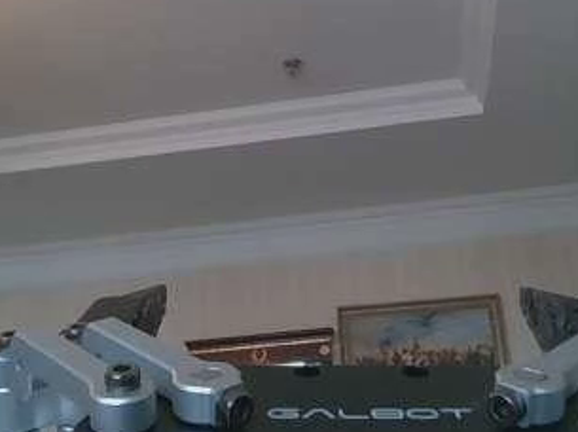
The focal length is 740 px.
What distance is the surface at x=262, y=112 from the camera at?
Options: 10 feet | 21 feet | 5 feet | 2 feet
10 feet

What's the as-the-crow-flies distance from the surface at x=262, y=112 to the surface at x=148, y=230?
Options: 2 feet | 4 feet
4 feet

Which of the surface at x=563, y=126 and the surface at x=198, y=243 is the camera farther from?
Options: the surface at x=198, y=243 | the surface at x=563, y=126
the surface at x=198, y=243

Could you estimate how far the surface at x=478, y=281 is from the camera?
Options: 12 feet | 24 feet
12 feet

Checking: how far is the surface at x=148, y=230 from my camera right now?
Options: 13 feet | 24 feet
13 feet

